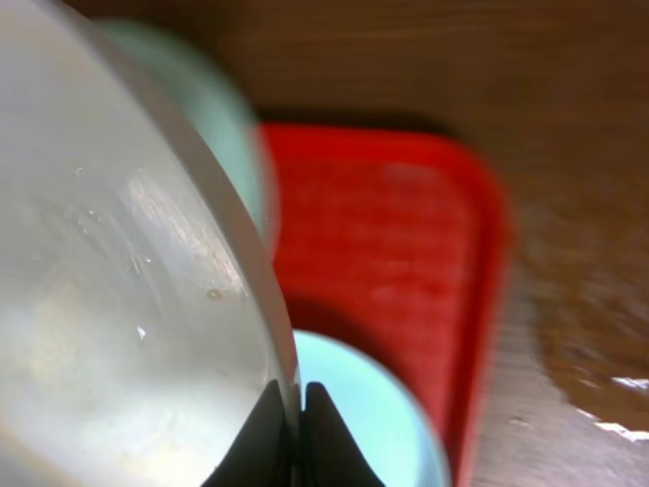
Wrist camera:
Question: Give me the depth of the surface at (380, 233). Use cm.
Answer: around 25.1 centimeters

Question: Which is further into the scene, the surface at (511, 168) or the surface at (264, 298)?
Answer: the surface at (511, 168)

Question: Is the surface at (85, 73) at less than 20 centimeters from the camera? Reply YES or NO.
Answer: YES

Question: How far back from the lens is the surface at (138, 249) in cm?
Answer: around 10.2 centimeters

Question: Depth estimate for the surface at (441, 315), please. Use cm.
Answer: around 25.3 centimeters

